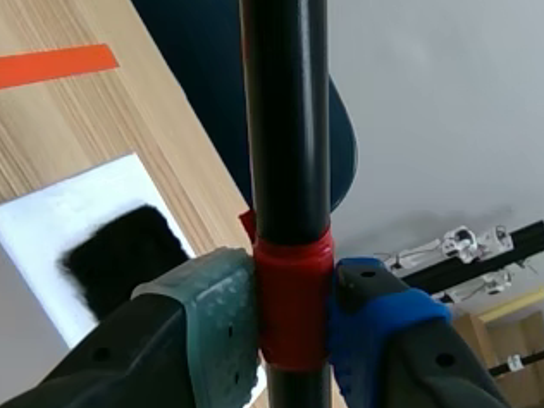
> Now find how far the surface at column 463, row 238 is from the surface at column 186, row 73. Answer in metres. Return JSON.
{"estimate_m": 1.28}
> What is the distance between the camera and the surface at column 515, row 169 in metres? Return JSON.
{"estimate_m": 1.80}
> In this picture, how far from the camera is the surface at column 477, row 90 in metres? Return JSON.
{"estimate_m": 1.59}
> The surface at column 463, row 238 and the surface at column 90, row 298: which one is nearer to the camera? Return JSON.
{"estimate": "surface at column 90, row 298"}
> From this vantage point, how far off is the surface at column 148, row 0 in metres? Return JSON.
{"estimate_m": 0.67}
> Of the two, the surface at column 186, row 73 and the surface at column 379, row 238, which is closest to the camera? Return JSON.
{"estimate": "surface at column 186, row 73"}
